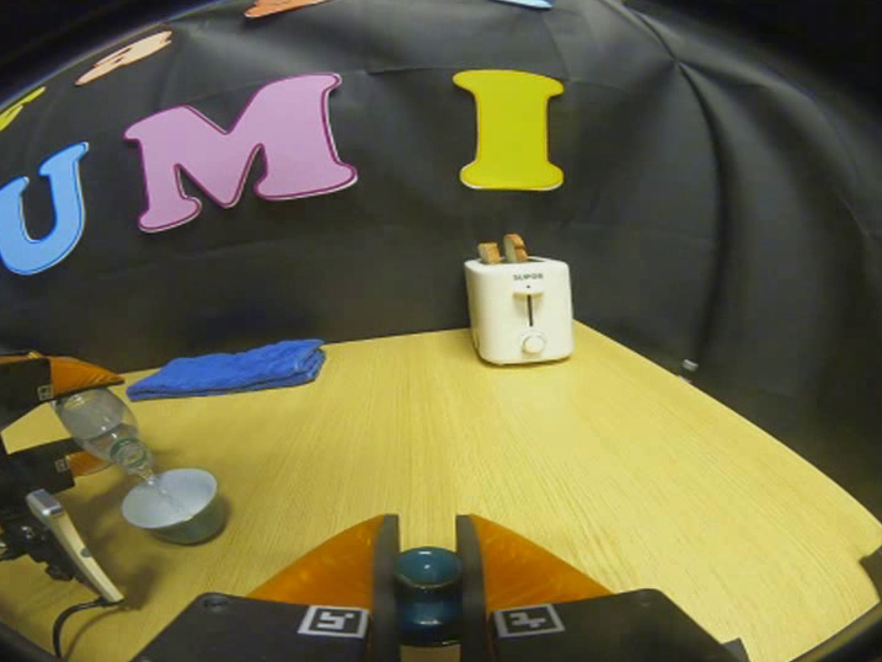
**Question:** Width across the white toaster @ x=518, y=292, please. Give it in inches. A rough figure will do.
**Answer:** 5 in, roughly.

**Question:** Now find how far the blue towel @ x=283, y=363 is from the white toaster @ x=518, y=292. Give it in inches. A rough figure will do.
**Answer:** Somewhere around 14 in.

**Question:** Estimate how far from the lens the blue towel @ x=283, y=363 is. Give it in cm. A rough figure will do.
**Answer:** It's about 57 cm away.

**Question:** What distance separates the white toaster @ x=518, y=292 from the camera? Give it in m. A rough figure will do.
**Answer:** Roughly 0.48 m.

